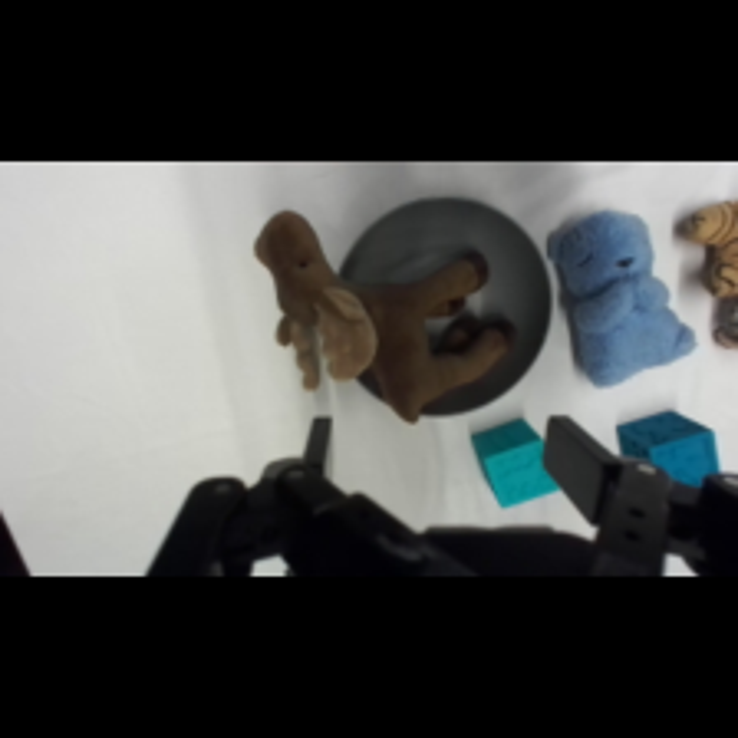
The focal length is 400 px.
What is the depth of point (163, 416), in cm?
40.7
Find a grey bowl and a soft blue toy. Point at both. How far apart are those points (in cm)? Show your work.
Grey bowl: at (416, 238), depth ≈ 33.6 cm
Soft blue toy: at (624, 324), depth ≈ 31.8 cm
Difference across the image ≈ 18.0 cm
Depth difference = 33.6 − 31.8 = 1.8 cm
Straight-line distance = √(difference across the image² + depth difference²) = √(18.0² + 1.8²) = 18.1 cm
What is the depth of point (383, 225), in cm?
30.6
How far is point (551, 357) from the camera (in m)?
0.381
